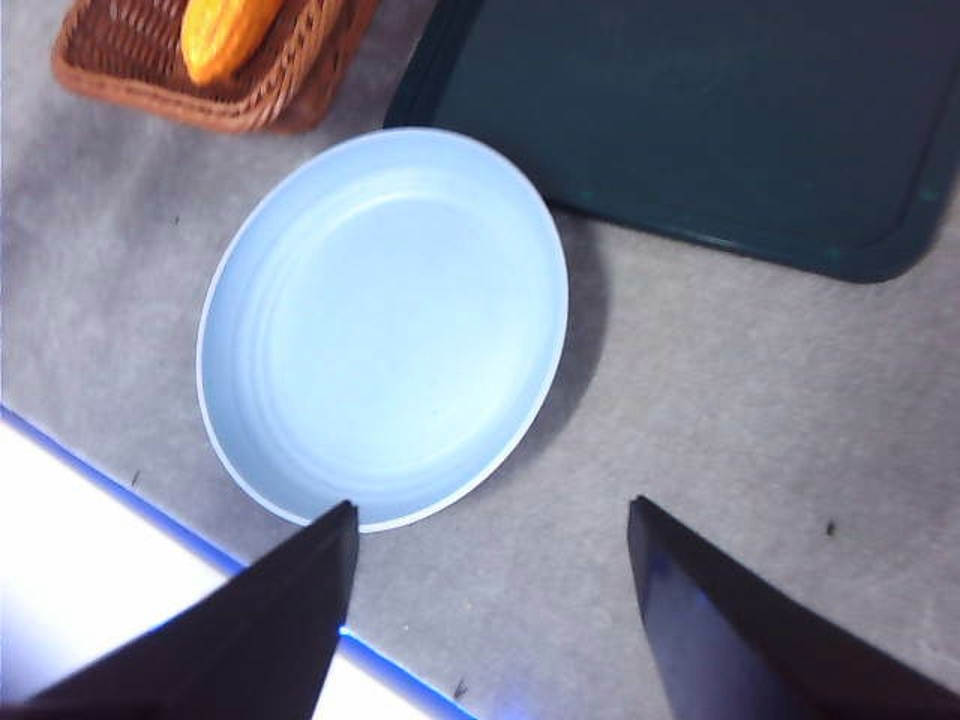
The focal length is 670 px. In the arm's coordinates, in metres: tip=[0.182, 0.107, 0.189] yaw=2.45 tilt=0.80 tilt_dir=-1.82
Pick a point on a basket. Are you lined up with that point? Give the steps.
Basket: pixel (287, 90)
Spot straight below the gripper: (661, 563)
Gap right in the image ~ -0.154 m
Gap up in the image ~ 0.220 m
Image right, in the arm's axes = (cos(yaw), sin(yaw)) = (cos(2.45), sin(2.45)) = (-0.770, 0.638)
Image up, in the arm's axes = (-sin(yaw), cos(yaw)) = (-0.638, -0.770)
Move = gap right * image right + gap up * image up = -0.154 * (-0.770, 0.638) + 0.220 * (-0.638, -0.770) = (-0.022, -0.268) m
Target = tip + move = (0.182, 0.107) + (-0.022, -0.268) = (0.160, -0.161) m
Length of the move = sqrt((-0.022)**2 + (-0.268)**2) = 0.269 m
Lined up (within 0.02 m)? 0.269 >= 0.02, so no
